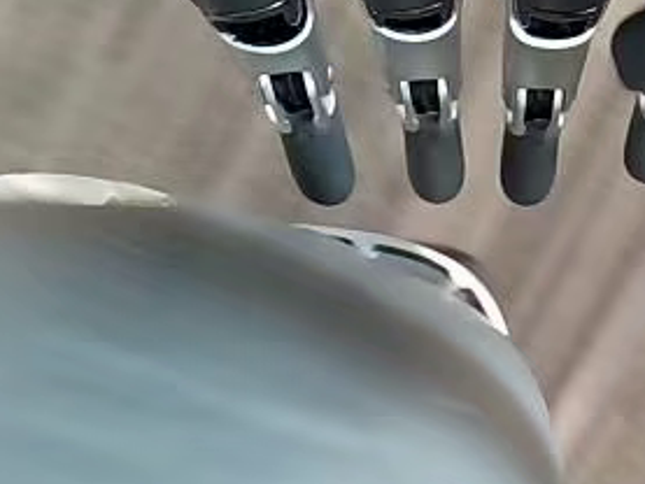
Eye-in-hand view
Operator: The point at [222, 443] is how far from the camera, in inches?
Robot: 6.1 in
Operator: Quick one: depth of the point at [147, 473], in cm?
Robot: 14.7 cm
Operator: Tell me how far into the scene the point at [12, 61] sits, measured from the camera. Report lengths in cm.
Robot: 64.8 cm
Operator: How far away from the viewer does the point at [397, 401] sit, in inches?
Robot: 6.8 in
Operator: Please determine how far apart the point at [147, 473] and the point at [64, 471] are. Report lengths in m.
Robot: 0.015 m
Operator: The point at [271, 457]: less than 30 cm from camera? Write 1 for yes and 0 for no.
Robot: 1
